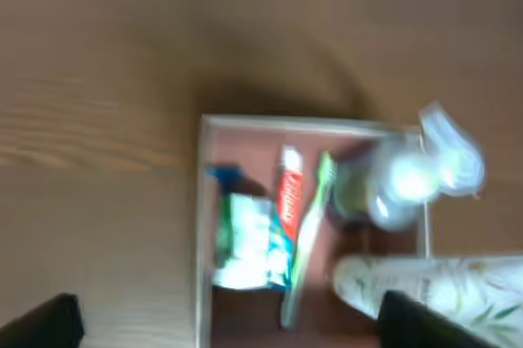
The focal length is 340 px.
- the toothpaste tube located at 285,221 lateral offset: Right 6.6 cm.
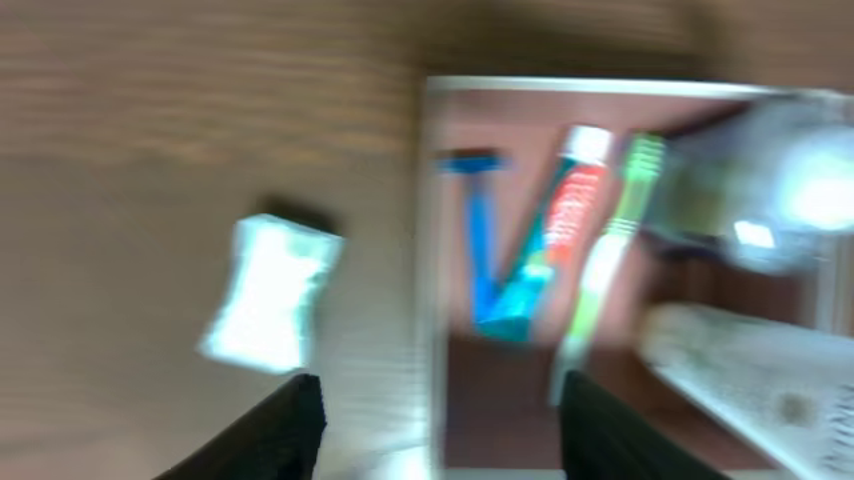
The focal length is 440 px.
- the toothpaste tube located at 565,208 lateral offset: Right 8.8 cm.
